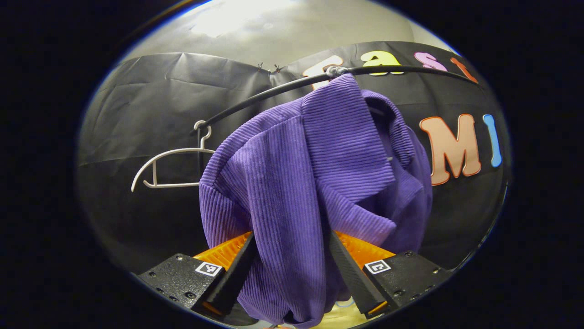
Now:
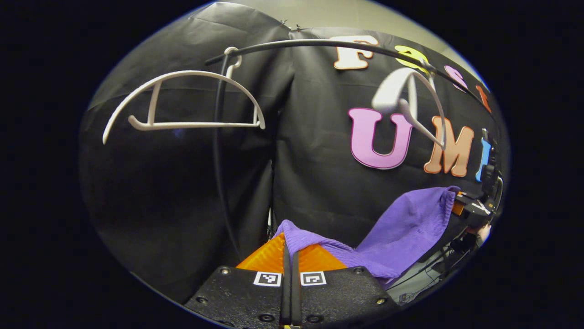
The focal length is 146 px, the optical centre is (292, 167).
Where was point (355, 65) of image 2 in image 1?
hidden
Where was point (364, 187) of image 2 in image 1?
hidden
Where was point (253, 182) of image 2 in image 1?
hidden
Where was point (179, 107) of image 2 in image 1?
[179, 166]
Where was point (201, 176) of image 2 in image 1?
hidden
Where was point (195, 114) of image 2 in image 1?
[193, 171]
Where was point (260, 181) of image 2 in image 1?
hidden
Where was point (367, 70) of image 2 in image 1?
hidden
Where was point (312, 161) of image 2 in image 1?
hidden
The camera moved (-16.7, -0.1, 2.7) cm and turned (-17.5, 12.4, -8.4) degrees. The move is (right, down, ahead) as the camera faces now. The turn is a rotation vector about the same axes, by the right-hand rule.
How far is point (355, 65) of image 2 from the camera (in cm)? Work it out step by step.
In image 1: hidden, so can't triangulate
Depth by eye ≈ 46.9 cm
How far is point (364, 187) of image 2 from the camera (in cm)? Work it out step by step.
In image 1: hidden, so can't triangulate
Depth by eye ≈ 59.5 cm
